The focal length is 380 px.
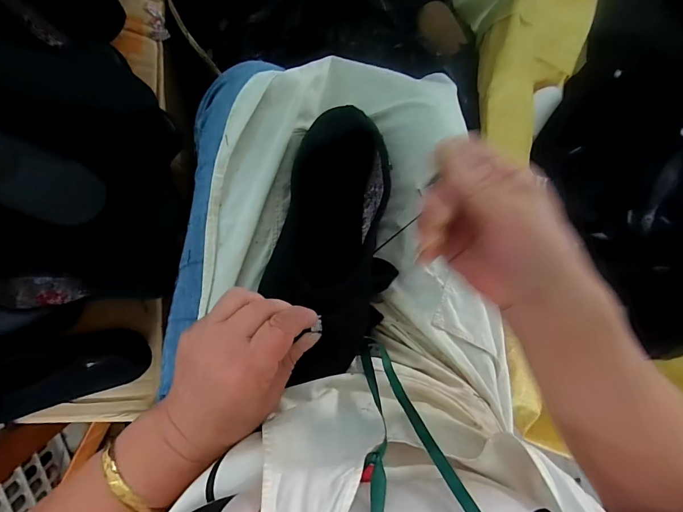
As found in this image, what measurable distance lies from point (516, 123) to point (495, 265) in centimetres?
44.9

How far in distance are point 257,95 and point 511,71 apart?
435 millimetres

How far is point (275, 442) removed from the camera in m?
0.24

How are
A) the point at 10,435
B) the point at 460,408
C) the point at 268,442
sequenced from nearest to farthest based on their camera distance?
the point at 268,442 → the point at 460,408 → the point at 10,435

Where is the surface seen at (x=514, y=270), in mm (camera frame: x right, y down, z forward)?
(106, 9, 238)

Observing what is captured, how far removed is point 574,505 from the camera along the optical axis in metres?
0.20

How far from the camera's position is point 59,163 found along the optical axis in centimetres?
33.7

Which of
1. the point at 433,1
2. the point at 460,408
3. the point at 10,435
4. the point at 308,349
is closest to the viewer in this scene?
the point at 308,349

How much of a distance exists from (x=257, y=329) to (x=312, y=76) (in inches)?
9.45

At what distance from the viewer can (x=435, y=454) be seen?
9.07 inches

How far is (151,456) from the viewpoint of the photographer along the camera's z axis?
250 mm

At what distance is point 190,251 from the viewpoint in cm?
36.5

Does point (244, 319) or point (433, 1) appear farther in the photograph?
point (433, 1)

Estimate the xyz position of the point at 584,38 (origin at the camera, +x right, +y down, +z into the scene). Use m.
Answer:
(0.421, -0.379, 0.675)

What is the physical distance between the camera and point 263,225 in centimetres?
35.3

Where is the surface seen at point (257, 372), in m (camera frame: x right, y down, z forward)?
(-0.054, 0.075, 0.243)

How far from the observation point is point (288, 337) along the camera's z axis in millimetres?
259

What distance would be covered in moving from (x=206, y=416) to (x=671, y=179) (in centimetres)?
76.2

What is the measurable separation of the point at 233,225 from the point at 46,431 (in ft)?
1.43

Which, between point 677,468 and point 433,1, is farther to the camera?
point 433,1

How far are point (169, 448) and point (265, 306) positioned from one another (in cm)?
11.2

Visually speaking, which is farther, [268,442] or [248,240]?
[248,240]

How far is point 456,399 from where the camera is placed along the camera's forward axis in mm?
347
